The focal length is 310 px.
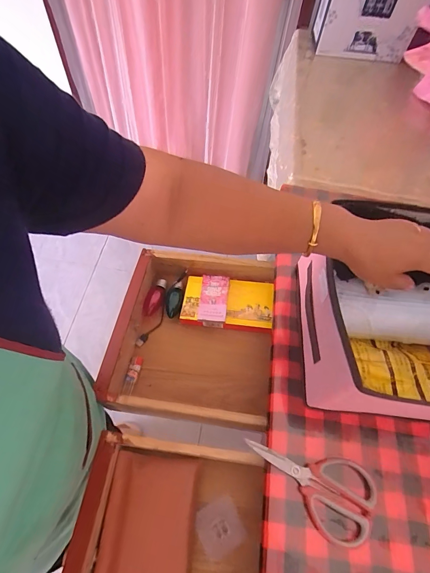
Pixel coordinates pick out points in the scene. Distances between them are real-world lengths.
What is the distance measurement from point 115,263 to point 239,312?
97.4 centimetres

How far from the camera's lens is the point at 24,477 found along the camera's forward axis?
246 mm

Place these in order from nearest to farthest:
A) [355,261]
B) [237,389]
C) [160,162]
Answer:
[160,162] → [355,261] → [237,389]

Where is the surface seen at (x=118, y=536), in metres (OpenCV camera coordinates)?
(-0.132, 0.341, 0.428)

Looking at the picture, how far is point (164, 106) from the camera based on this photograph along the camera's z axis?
129.8 cm

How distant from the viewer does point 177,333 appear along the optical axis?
623mm

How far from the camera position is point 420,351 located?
1.416 ft

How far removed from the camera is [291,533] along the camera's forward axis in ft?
1.180

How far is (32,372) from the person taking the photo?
21.3 centimetres

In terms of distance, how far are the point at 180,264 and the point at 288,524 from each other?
449 mm

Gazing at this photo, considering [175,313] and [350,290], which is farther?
[175,313]

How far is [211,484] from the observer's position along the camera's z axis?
490mm

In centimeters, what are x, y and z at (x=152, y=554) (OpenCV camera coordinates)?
(-8.4, 36.2, 42.3)

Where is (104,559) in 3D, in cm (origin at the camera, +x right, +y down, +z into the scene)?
(-14.8, 36.3, 41.8)

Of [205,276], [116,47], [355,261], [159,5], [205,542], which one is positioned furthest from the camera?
[116,47]

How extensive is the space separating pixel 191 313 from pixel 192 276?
86mm

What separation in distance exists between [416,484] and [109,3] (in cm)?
153.0

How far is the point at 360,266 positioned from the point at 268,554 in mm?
334

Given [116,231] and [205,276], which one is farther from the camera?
[205,276]

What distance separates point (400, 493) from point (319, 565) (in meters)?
0.133

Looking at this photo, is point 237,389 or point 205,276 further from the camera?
point 205,276

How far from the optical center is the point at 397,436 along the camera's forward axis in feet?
1.378

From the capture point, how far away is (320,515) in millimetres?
374
